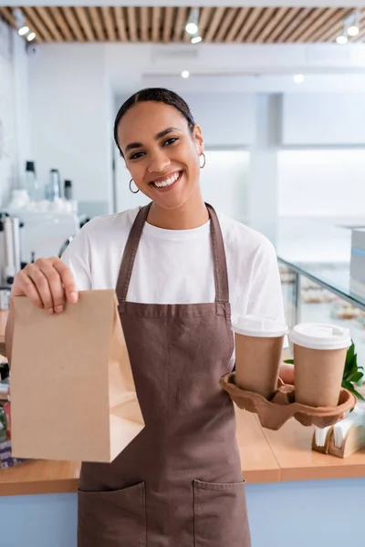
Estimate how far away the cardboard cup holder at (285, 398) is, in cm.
90.1
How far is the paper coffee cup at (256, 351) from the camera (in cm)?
92.3
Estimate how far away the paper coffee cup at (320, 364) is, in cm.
87.5
